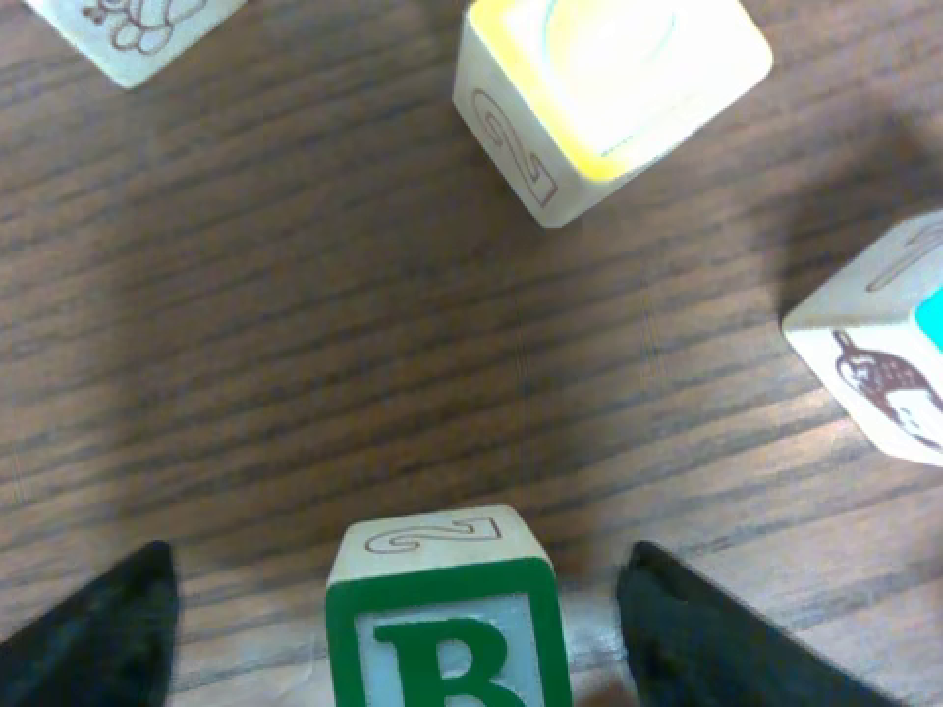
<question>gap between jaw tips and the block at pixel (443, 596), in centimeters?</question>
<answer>1.6</answer>
